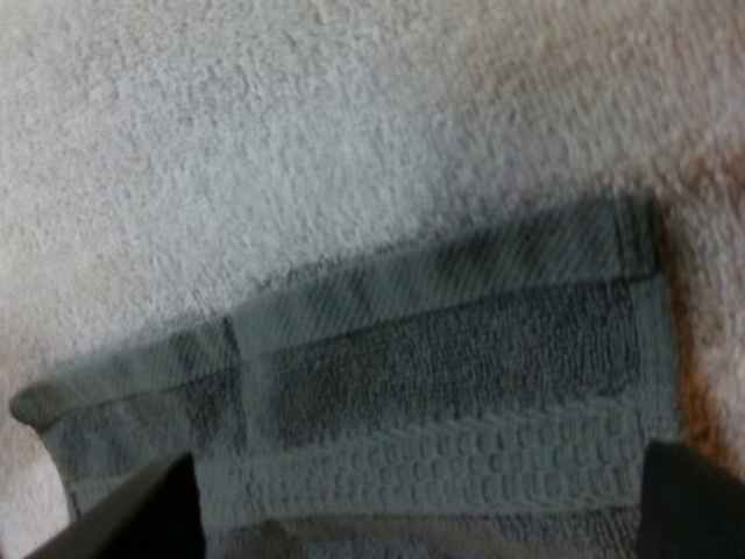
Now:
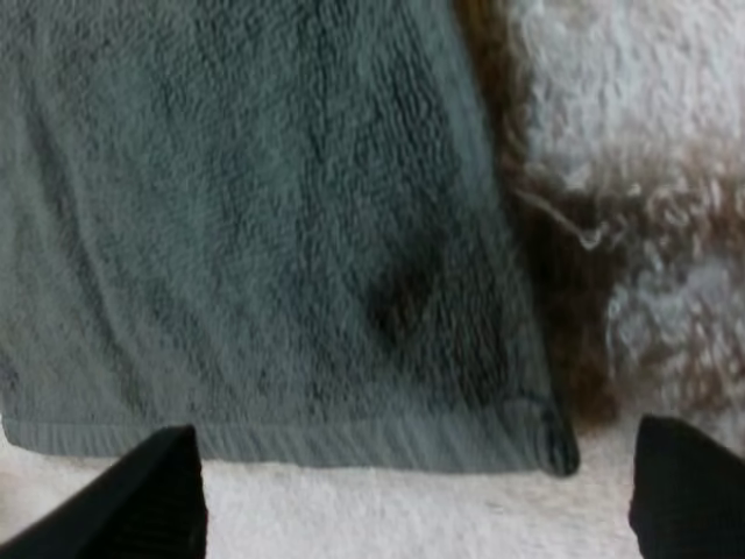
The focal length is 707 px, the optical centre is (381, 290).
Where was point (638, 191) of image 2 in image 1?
out of view
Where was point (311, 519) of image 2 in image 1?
out of view
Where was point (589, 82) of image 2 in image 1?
out of view
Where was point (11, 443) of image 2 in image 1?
out of view
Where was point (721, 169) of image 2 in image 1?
out of view
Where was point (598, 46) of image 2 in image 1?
out of view
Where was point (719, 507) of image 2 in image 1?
on the gripper
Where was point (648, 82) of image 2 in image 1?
out of view
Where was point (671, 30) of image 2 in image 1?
out of view
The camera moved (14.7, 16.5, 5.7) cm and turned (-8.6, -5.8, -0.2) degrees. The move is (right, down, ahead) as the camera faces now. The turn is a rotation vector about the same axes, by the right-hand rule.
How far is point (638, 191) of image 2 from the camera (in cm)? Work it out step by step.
In image 1: out of view, so can't triangulate
Estimated depth ≈ 11.7 cm
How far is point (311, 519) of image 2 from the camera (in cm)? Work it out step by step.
In image 1: out of view, so can't triangulate
Estimated depth ≈ 21.9 cm
